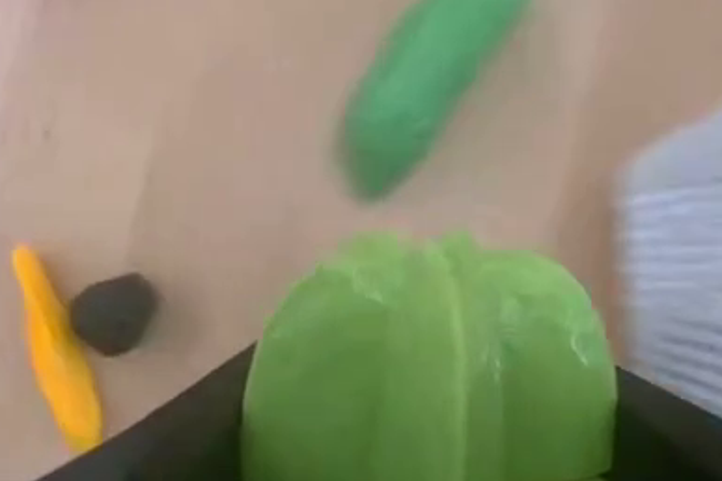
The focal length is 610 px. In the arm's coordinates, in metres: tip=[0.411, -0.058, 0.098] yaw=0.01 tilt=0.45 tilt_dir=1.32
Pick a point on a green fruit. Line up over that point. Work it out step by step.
Green fruit: at (430, 392)
Spot straight below the gripper: (408, 386)
Gap right in the image ≈ -0.006 m (measured parallel to the ground, though from here the point appears right of the landing spot)
Gap up in the image ≈ 0.002 m
Image right, in the arm's axes = (cos(yaw), sin(yaw)) = (cos(0.01), sin(0.01)) = (1.000, 0.010)
Image up, in the arm's axes = (-sin(yaw), cos(yaw)) = (-0.010, 1.000)
Move = gap right × image right + gap up × image up = -0.006 × (1.000, 0.010) + 0.002 × (-0.010, 1.000) = (-0.006, 0.002) m
Goal = tip + move = (0.411, -0.058) + (-0.006, 0.002) = (0.405, -0.056) m
Length of the move = √((-0.006)² + 0.002²) = 0.006 m
Already lined up (within 0.02 m)? 0.006 < 0.02, so yes
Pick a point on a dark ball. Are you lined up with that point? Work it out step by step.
Dark ball: at (114, 306)
Spot straight below the gripper: (408, 386)
Gap right in the image ≈ -0.073 m
Gap up in the image ≈ 0.017 m
Image right, in the arm's axes = (cos(yaw), sin(yaw)) = (cos(0.01), sin(0.01)) = (1.000, 0.010)
Image up, in the arm's axes = (-sin(yaw), cos(yaw)) = (-0.010, 1.000)
Move = gap right × image right + gap up × image up = -0.073 × (1.000, 0.010) + 0.017 × (-0.010, 1.000) = (-0.073, 0.016) m
Goal = tip + move = (0.411, -0.058) + (-0.073, 0.016) = (0.338, -0.042) m
Length of the move = √((-0.073)² + 0.016²) = 0.075 m
Lined up (within 0.02 m)? 0.075 ≥ 0.02, so no
